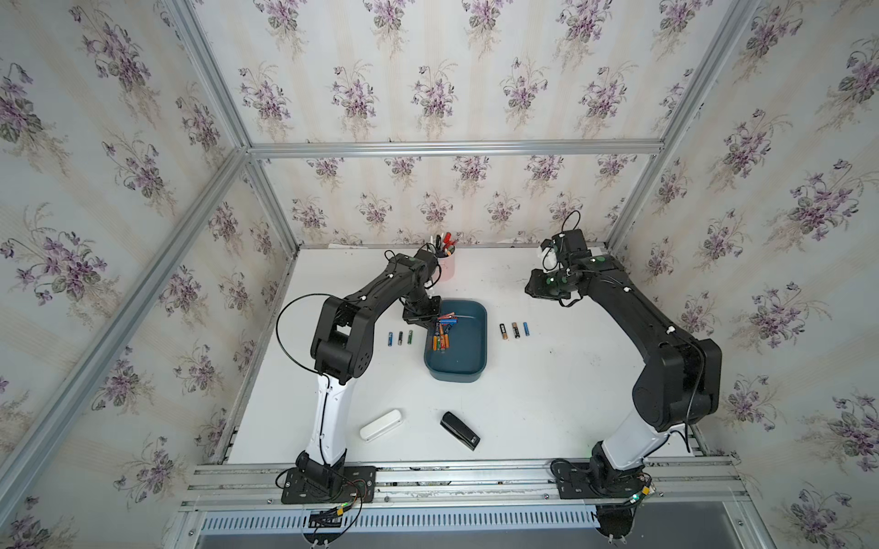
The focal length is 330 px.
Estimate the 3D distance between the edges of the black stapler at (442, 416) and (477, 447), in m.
0.104
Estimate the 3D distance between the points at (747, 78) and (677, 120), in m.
0.164
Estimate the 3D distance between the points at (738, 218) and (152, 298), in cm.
125.4
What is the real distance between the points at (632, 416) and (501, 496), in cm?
36.0
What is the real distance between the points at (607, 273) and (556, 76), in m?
0.561
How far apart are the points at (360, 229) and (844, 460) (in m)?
1.274
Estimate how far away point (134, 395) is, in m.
0.631
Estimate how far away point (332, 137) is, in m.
0.957
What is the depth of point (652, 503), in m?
0.728
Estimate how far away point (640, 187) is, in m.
1.070
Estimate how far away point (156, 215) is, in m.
0.691
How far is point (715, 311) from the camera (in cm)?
85.1
